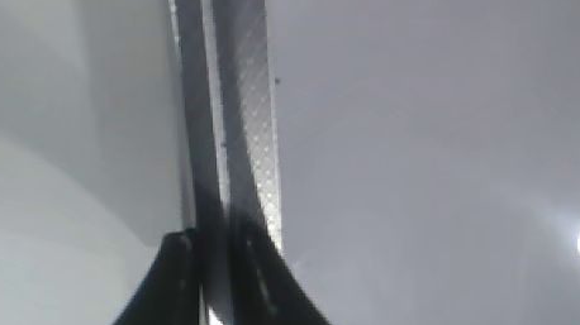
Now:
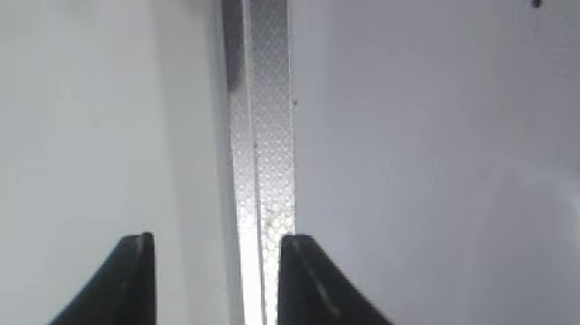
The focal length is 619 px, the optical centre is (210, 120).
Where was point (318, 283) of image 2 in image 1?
on the gripper
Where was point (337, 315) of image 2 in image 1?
on the gripper
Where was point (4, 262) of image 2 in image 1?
out of view
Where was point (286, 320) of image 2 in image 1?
on the gripper
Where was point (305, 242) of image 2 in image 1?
on the gripper
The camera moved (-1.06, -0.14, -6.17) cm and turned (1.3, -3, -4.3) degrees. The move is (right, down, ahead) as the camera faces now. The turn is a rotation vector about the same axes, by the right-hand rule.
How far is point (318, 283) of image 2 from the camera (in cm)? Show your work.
Same point in image 1: it moves with the camera, so can't triangulate
Estimated depth ≈ 9.5 cm
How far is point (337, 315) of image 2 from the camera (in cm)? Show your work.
Same point in image 1: it moves with the camera, so can't triangulate
Estimated depth ≈ 8.7 cm
